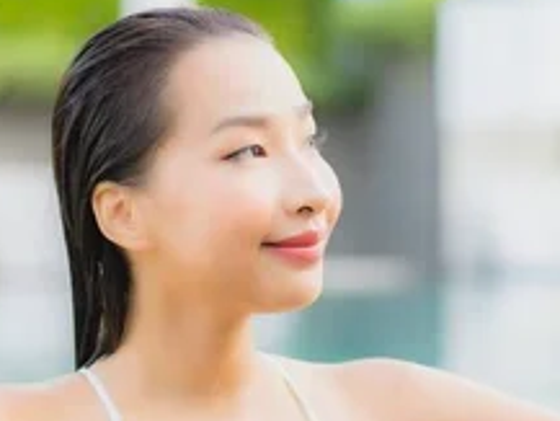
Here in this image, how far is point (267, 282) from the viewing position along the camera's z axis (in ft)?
9.01

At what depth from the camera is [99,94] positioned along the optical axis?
2.86m

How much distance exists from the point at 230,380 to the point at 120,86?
398mm

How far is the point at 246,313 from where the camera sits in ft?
9.31

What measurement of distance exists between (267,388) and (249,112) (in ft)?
1.31

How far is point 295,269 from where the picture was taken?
2.73 metres

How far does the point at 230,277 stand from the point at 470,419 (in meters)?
0.49

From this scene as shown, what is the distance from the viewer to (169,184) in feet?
9.12

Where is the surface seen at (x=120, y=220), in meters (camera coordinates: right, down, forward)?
(-0.20, 0.01, 2.86)

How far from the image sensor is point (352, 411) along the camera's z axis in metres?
3.04

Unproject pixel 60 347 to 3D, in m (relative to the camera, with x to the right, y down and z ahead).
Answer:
(-0.87, 0.54, 9.11)

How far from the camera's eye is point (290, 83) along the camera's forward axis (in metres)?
2.84

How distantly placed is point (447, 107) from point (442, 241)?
122 centimetres

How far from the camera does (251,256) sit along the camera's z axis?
275 centimetres

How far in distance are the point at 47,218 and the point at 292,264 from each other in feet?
60.6

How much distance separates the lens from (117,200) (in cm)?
286

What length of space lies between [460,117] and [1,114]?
4390mm

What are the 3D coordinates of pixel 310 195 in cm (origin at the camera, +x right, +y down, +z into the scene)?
(4, -2, 273)
